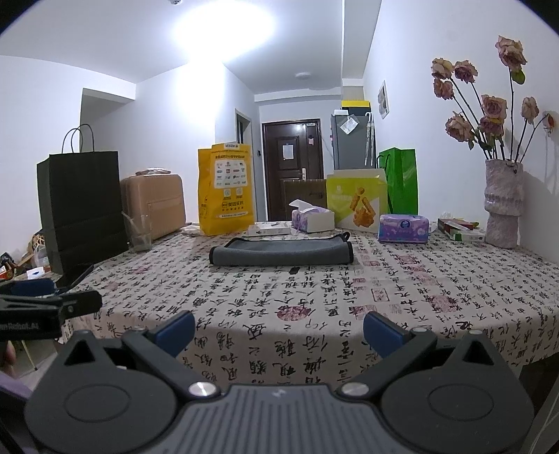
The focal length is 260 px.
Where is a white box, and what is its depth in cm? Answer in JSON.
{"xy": [282, 227], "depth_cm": 78.9}
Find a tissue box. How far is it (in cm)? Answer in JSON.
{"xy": [309, 218], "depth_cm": 78.1}
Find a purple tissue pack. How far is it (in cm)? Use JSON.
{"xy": [394, 227], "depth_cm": 61.0}
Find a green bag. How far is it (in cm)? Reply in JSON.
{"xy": [398, 163], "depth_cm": 72.2}
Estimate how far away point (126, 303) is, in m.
0.361
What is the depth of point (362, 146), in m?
3.061
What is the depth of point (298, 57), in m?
2.845
